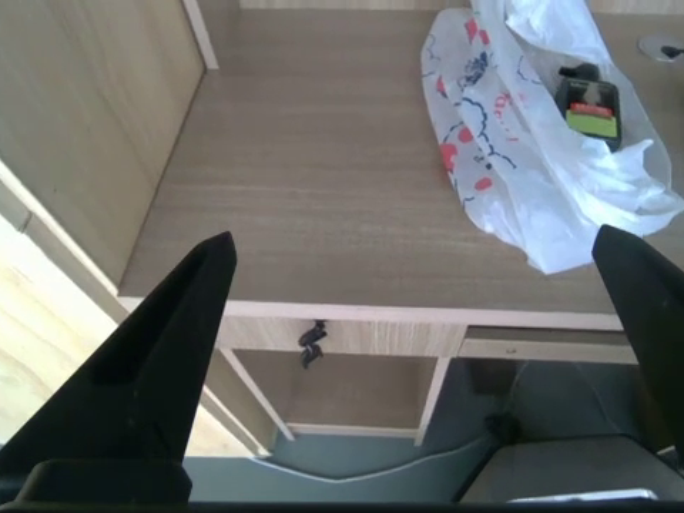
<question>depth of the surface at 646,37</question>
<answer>601 mm</answer>
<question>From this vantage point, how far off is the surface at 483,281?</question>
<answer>408 mm</answer>
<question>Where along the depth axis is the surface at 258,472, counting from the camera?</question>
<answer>979 mm</answer>
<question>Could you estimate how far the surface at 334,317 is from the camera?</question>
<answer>414 mm</answer>
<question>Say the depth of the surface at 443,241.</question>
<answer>435 mm</answer>
